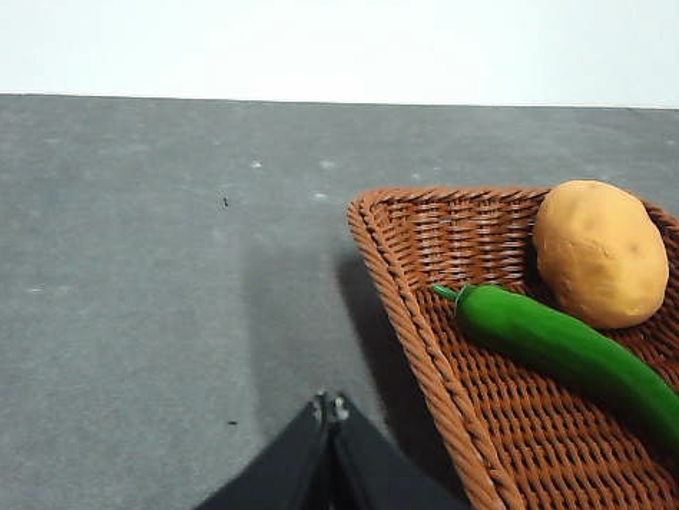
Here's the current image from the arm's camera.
Where along the depth axis is the pepper near (592, 368), counting from the camera? No need to be exact. Tell me briefly. About 0.30 metres.
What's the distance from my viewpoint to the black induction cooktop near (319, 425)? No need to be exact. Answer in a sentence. I'd need a view that shows the black induction cooktop, and this one doesn't.
